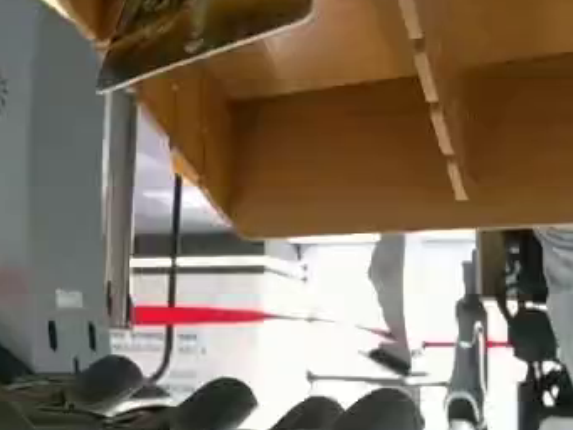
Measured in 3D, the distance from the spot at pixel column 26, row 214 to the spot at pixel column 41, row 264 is 0.09 m.
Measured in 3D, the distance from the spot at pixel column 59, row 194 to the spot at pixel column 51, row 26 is 0.29 m.
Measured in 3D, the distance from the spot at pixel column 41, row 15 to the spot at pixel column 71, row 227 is 0.37 m.
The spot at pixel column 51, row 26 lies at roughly 1.23 m from the camera.
